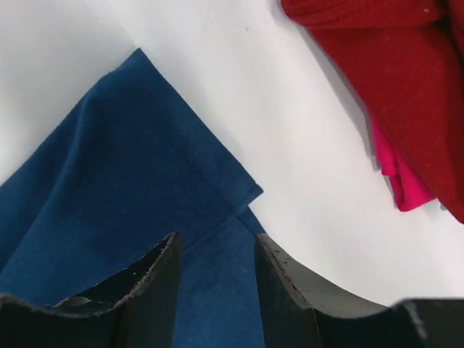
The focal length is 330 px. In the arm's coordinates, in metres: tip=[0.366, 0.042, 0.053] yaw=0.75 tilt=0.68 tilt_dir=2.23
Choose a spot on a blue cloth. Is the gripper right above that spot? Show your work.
Blue cloth: pixel (130, 172)
Where the gripper would land: (214, 222)
Offset right in the image ~ -0.043 m
Offset up in the image ~ 0.028 m
Image right, in the arm's axes = (cos(yaw), sin(yaw)) = (cos(0.75), sin(0.75)) = (0.732, 0.682)
Image up, in the arm's axes = (-sin(yaw), cos(yaw)) = (-0.682, 0.732)
Move = offset right * image right + offset up * image up = -0.043 * (0.732, 0.682) + 0.028 * (-0.682, 0.732) = (-0.051, -0.009) m
New position = tip + move = (0.366, 0.042) + (-0.051, -0.009) = (0.315, 0.033) m
Distance to move = sqrt((-0.051)**2 + (-0.009)**2) = 0.052 m
Lined up (within 0.02 m)? 0.052 >= 0.02, so no
